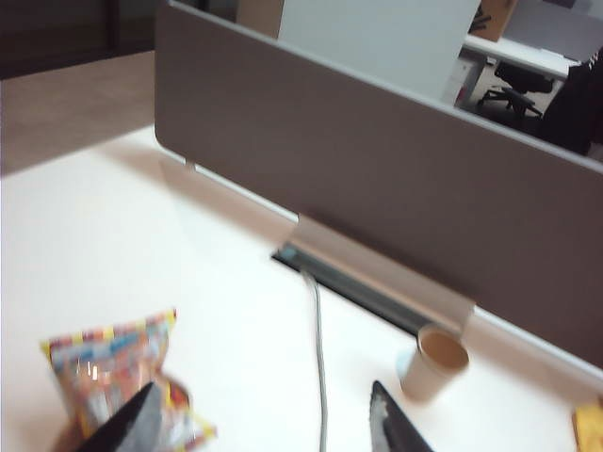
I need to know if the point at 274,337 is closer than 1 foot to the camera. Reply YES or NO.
NO

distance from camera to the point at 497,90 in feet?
11.7 feet

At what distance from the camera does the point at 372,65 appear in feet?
6.6 feet

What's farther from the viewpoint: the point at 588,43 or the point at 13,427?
The point at 588,43

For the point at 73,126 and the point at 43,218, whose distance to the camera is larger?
The point at 73,126

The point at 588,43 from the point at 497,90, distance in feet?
2.4 feet

